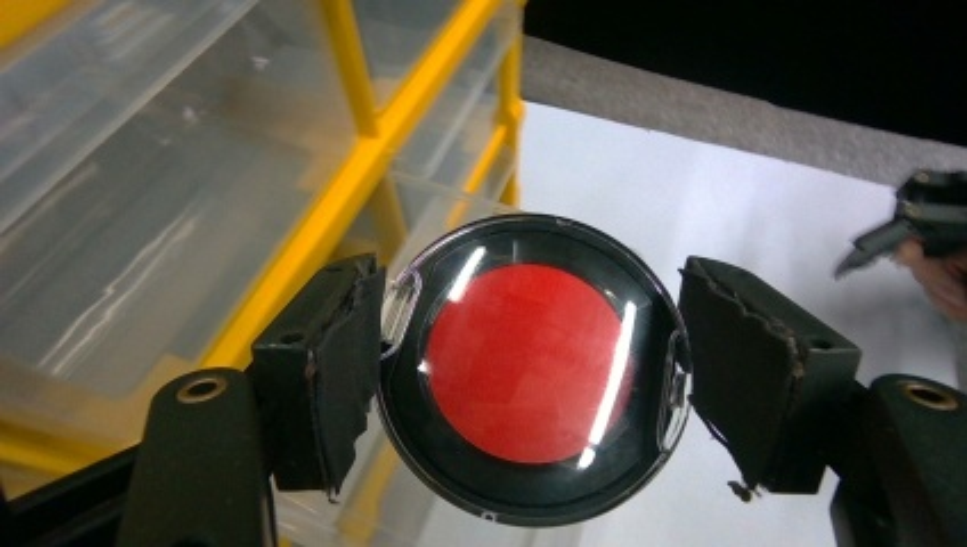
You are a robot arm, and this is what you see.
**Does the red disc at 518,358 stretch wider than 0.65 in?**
Yep.

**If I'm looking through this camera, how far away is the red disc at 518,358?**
0.081 m.

